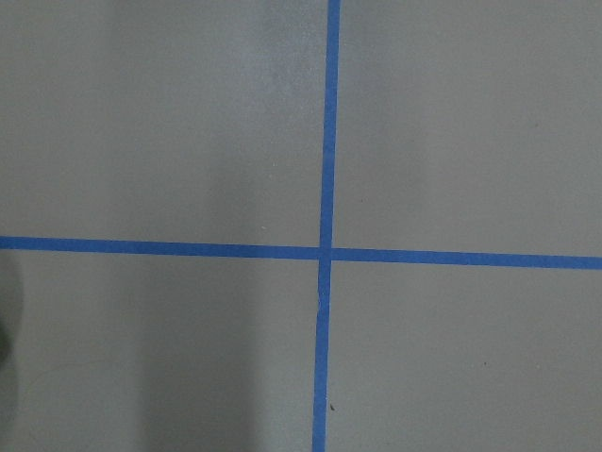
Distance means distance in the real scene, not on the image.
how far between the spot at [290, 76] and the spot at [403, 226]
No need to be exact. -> It comes to 6 inches.
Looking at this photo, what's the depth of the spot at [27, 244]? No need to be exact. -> It's about 14 inches away.
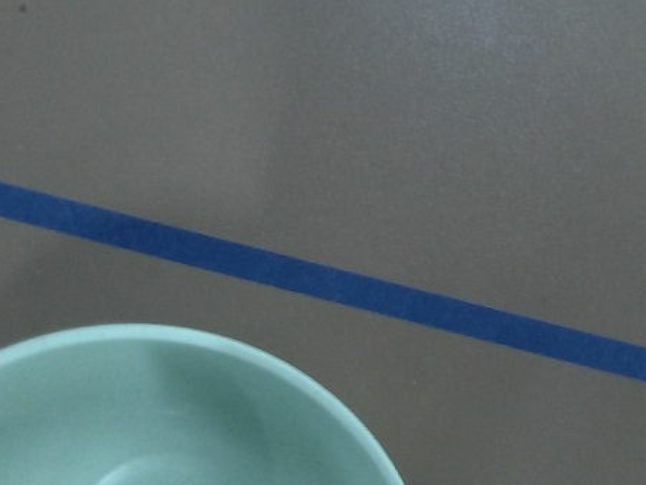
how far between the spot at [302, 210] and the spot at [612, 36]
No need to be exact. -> It comes to 4 inches.
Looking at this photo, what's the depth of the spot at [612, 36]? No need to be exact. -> It's about 8 inches away.
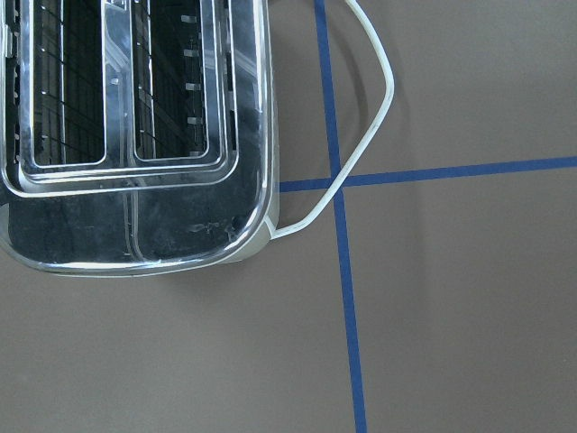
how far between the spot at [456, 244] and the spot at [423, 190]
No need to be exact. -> It comes to 2 inches.
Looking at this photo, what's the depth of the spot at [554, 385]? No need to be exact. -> It's about 15 inches away.
